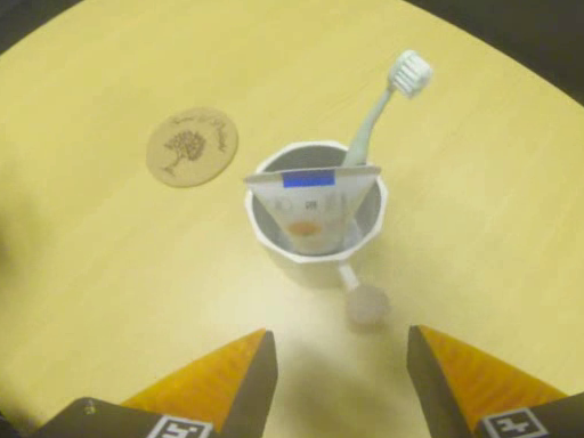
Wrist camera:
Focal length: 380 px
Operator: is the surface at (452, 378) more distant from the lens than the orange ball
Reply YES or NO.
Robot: orange ball not visible
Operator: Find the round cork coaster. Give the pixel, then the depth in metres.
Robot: (193, 147), 0.34 m
